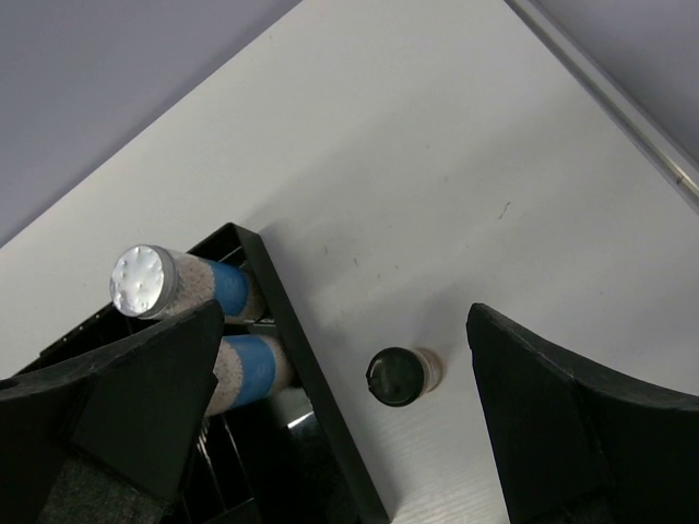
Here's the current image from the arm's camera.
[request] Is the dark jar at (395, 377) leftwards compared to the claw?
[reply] No
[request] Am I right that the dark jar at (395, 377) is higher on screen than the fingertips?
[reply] No.
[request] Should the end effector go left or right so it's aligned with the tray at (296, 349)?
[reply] For alignment with the tray at (296, 349), the direction of travel is left.
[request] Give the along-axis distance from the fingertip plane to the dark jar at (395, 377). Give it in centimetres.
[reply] For the fingertips to be even with the dark jar at (395, 377), the arm must advance 4.8 centimetres.
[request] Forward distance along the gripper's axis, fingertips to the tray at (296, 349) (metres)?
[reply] The approach-axis offset between the TCP and the tray at (296, 349) is 0.112 metres.
